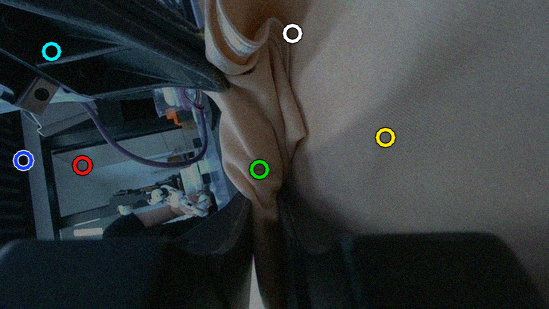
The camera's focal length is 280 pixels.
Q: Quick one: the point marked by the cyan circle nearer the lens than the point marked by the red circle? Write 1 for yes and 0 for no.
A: 1
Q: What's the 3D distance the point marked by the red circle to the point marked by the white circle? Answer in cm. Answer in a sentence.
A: The point marked by the red circle and the point marked by the white circle sit about 437.0 centimetres from each other.
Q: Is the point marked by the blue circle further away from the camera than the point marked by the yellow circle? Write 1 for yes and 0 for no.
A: 1
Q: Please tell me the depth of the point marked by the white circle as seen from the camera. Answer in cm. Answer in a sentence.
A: Looking through the camera, the point marked by the white circle is about 10.2 centimetres away.
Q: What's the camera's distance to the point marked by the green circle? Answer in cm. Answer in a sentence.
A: The distance from the camera to the point marked by the green circle comes out to 11.3 centimetres.
